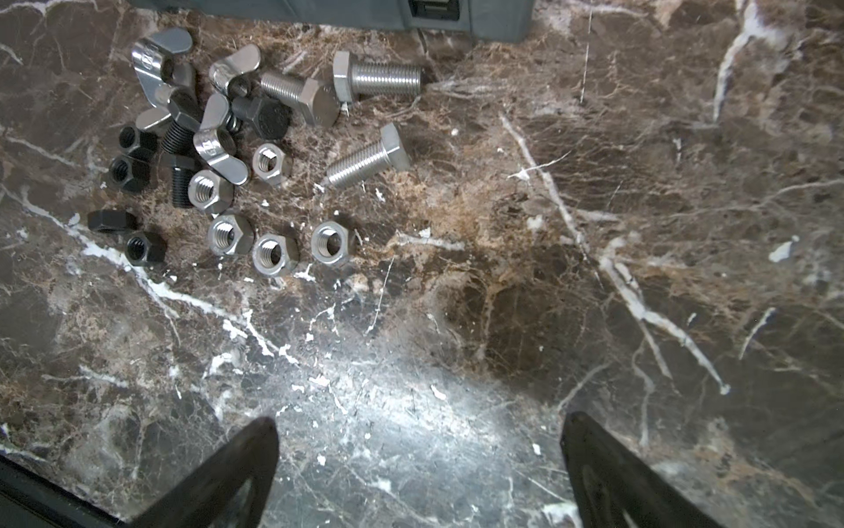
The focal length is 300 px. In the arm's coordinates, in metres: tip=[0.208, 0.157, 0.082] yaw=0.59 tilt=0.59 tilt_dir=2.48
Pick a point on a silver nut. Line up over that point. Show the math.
Silver nut: at (230, 232)
Spot straight below the gripper: (448, 370)
Error right in the picture ≈ -0.147 m
Error up in the picture ≈ 0.078 m
Picture right, in the arm's axes = (cos(yaw), sin(yaw)) = (cos(0.59), sin(0.59)) = (0.831, 0.556)
Picture up, in the arm's axes = (-sin(yaw), cos(yaw)) = (-0.556, 0.831)
Move = error right × picture right + error up × picture up = -0.147 × (0.831, 0.556) + 0.078 × (-0.556, 0.831) = (-0.166, -0.017) m
Goal = tip + move = (0.208, 0.157) + (-0.166, -0.017) = (0.042, 0.140) m
Distance to move = √((-0.166)² + (-0.017)²) = 0.167 m
Lined up before the move (within 0.02 m)? 0.167 ≥ 0.02, so no
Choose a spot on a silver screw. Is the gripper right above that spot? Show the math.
Silver screw: at (385, 155)
Spot straight below the gripper: (448, 370)
Error right in the picture ≈ -0.033 m
Error up in the picture ≈ 0.112 m
Picture right, in the arm's axes = (cos(yaw), sin(yaw)) = (cos(0.59), sin(0.59)) = (0.831, 0.556)
Picture up, in the arm's axes = (-sin(yaw), cos(yaw)) = (-0.556, 0.831)
Move = error right × picture right + error up × picture up = -0.033 × (0.831, 0.556) + 0.112 × (-0.556, 0.831) = (-0.090, 0.075) m
Goal = tip + move = (0.208, 0.157) + (-0.090, 0.075) = (0.118, 0.232) m
Distance to move = √((-0.090)² + 0.075²) = 0.117 m
Lined up (within 0.02 m)? 0.117 ≥ 0.02, so no
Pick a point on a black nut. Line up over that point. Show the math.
Black nut: at (145, 244)
Spot straight below the gripper: (448, 370)
Error right in the picture ≈ -0.204 m
Error up in the picture ≈ 0.069 m
Picture right, in the arm's axes = (cos(yaw), sin(yaw)) = (cos(0.59), sin(0.59)) = (0.831, 0.556)
Picture up, in the arm's axes = (-sin(yaw), cos(yaw)) = (-0.556, 0.831)
Move = error right × picture right + error up × picture up = -0.204 × (0.831, 0.556) + 0.069 × (-0.556, 0.831) = (-0.208, -0.056) m
Goal = tip + move = (0.208, 0.157) + (-0.208, -0.056) = (0.000, 0.101) m
Distance to move = √((-0.208)² + (-0.056)²) = 0.215 m
Lined up before the move (within 0.02 m)? 0.215 ≥ 0.02, so no
